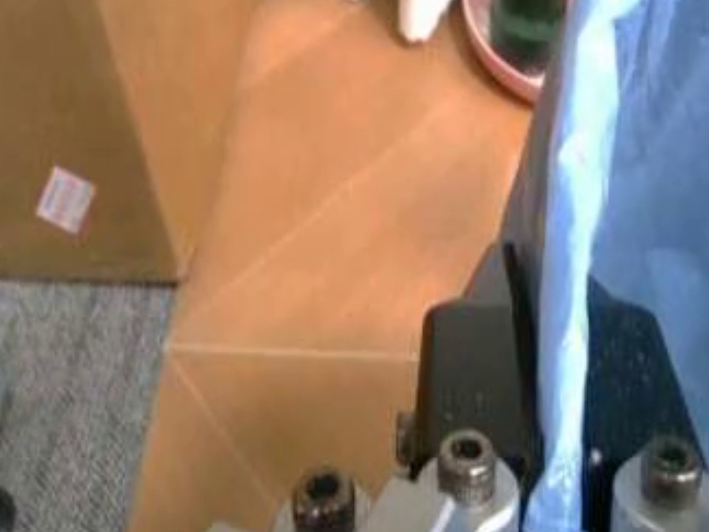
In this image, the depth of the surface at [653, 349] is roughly 0.11 m.
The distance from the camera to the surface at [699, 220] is 0.22 m.
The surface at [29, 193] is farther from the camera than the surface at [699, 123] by 0.34 m.
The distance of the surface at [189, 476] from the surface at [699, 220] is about 0.40 m.
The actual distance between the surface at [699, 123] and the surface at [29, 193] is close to 0.47 m.
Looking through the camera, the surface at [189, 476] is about 0.52 m away.
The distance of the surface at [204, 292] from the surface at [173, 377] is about 0.06 m.
